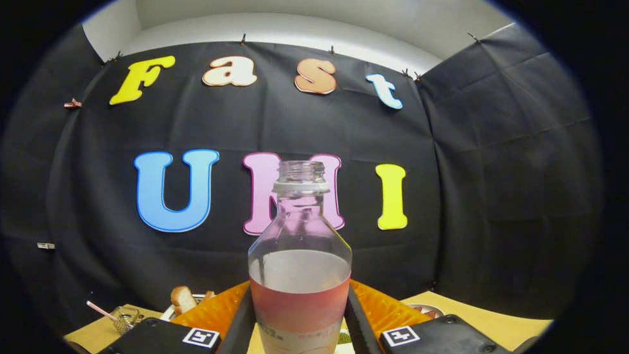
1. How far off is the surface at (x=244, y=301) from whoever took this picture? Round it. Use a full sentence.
The depth of the surface at (x=244, y=301) is 4in.
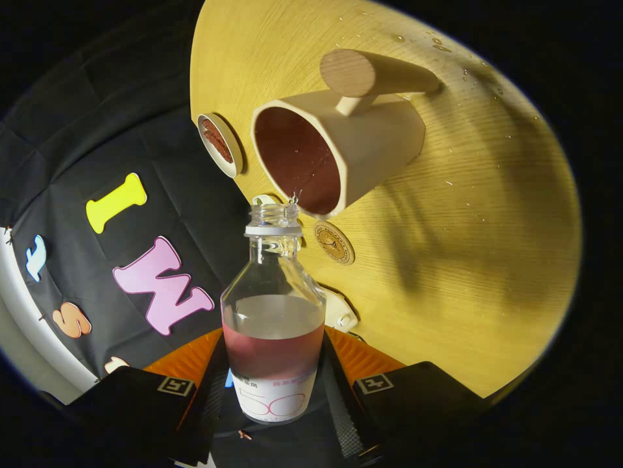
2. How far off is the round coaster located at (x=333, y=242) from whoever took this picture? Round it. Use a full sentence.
The depth of the round coaster located at (x=333, y=242) is 16in.
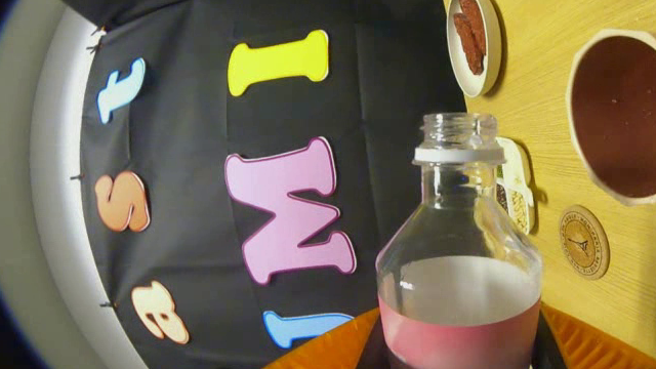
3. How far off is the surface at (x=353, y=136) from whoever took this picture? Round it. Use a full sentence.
The depth of the surface at (x=353, y=136) is 31in.
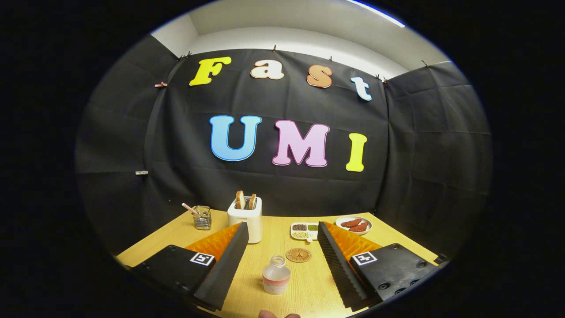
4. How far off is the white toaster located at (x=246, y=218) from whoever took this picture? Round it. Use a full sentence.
The depth of the white toaster located at (x=246, y=218) is 18in.
